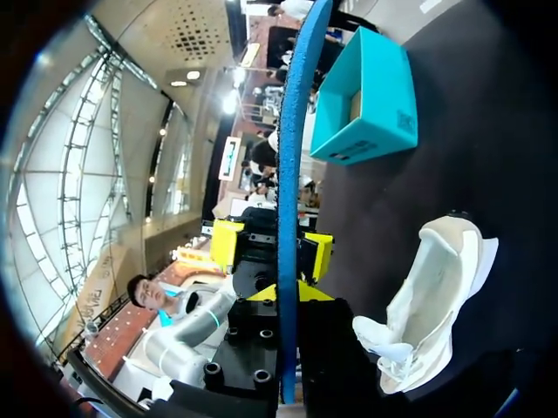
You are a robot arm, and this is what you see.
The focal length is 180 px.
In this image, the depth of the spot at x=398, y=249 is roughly 32 centimeters.
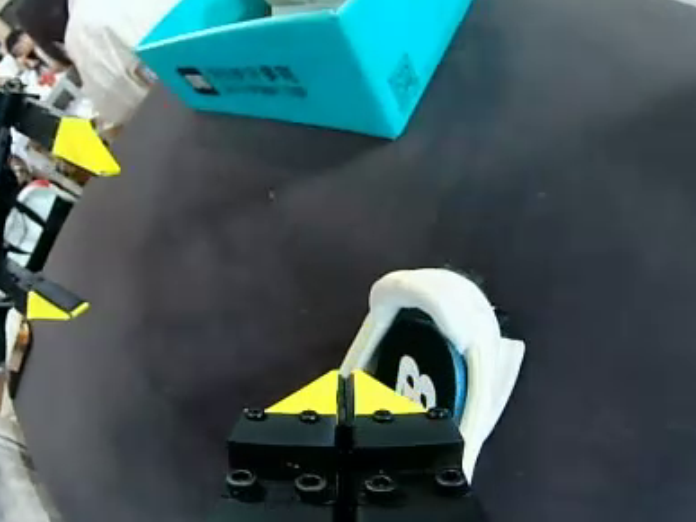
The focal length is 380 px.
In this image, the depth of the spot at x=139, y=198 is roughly 48 centimeters.
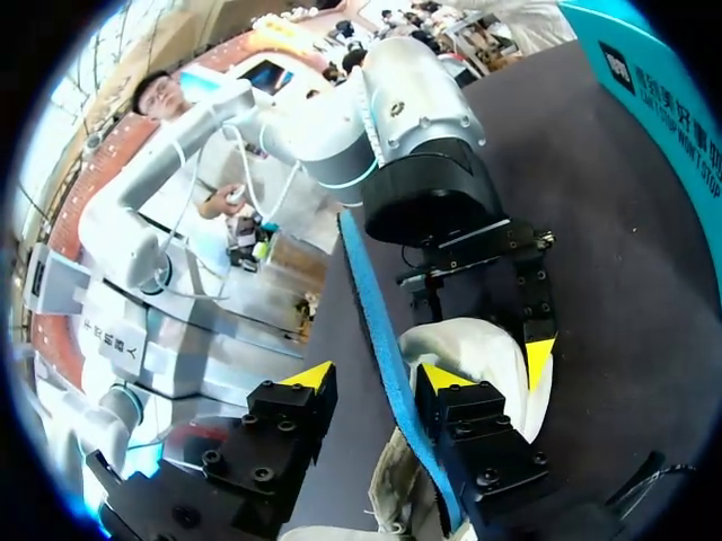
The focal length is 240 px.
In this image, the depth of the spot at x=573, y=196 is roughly 17 centimeters.
